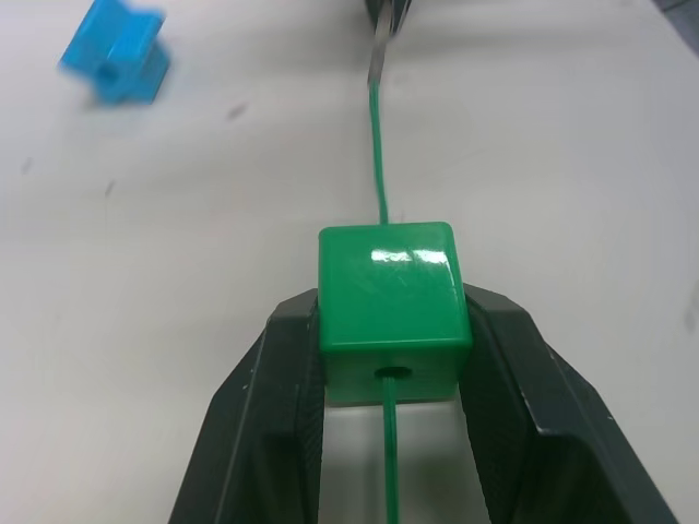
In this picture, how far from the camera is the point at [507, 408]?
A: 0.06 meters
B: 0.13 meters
A
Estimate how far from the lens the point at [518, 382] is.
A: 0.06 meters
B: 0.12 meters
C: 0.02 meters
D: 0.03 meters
A
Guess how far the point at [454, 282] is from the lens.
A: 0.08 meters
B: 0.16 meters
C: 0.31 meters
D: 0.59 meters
A
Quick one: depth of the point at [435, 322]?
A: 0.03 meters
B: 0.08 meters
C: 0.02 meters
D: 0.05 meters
B
